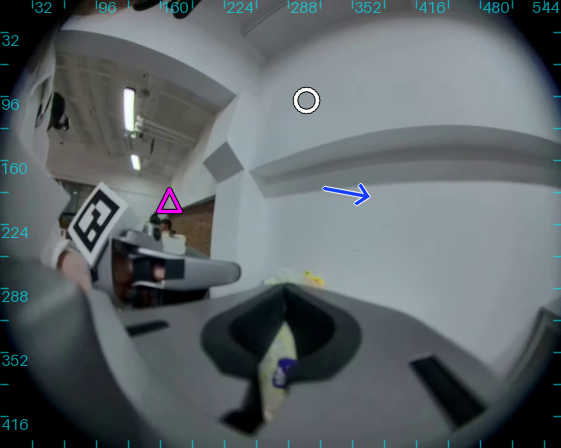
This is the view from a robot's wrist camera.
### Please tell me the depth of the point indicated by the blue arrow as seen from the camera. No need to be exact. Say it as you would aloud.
Forty-nine centimetres.

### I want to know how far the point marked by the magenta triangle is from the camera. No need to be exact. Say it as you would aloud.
Three hundred sixty centimetres.

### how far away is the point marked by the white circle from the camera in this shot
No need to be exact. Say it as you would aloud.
Fifty-five centimetres.

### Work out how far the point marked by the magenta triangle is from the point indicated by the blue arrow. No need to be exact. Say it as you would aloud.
Five hundred twenty-two centimetres.

